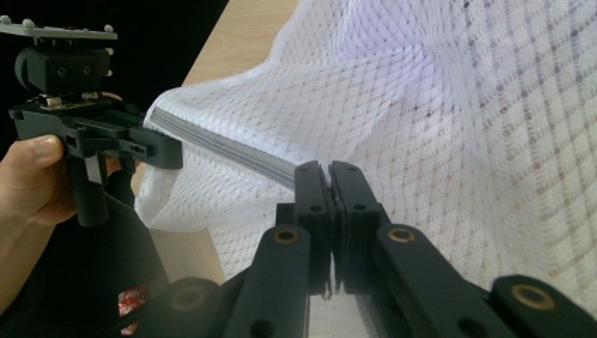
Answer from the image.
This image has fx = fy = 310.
Q: Looking at this photo, what's the depth of point [331, 35]? Measure in centimeters.
A: 21.6
Q: Which one is more in the foreground, point [102, 58] or point [210, 176]?
A: point [210, 176]
Q: Need depth of point [120, 147] from the camera. Measure in centimeters.
A: 18.9
Q: What distance is point [223, 304] from the camera at? Measure in centimeters.
A: 5.5
Q: Depth of point [552, 197] from the viewer? Measure in centimeters.
A: 10.7
